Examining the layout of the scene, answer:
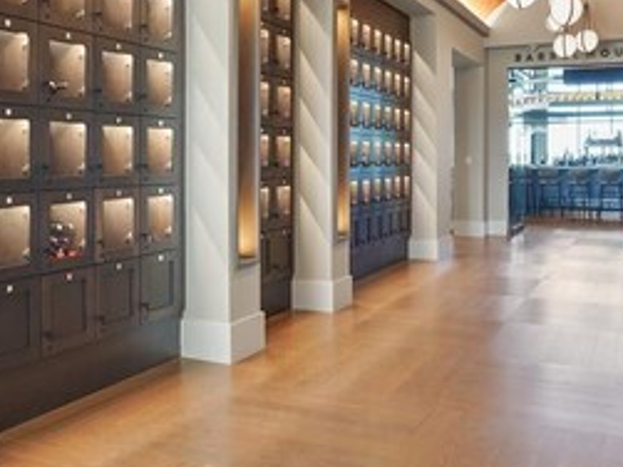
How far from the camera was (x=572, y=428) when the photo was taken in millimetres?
3968

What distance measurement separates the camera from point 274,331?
6.16 metres

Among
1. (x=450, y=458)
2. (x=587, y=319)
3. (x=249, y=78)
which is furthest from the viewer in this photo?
(x=587, y=319)

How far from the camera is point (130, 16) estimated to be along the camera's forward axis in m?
4.58

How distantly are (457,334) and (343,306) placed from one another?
1360mm

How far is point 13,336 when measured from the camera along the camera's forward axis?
12.5ft

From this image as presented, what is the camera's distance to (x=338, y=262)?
23.3 ft

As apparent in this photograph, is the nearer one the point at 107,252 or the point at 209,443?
the point at 209,443

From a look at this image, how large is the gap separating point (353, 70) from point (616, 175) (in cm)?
940

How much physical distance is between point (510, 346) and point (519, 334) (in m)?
0.43

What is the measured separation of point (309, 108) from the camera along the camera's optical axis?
6.82 meters

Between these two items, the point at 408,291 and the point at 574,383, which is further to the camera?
the point at 408,291

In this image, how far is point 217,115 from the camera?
508 cm

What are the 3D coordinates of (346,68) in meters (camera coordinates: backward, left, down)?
(-7.16, -0.33, -1.60)

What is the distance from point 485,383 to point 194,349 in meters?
1.94

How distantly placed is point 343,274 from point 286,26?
236 cm

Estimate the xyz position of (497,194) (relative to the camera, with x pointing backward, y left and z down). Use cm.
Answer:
(-1360, -333, -72)

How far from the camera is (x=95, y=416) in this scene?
162 inches

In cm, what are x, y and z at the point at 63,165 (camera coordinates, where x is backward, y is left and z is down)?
(-412, 137, -38)

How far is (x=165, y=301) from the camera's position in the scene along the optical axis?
503 centimetres

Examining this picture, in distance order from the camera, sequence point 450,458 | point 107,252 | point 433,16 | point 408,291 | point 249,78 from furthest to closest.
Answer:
point 433,16 > point 408,291 > point 249,78 > point 107,252 > point 450,458

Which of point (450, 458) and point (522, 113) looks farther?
point (522, 113)

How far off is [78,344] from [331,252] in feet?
10.0
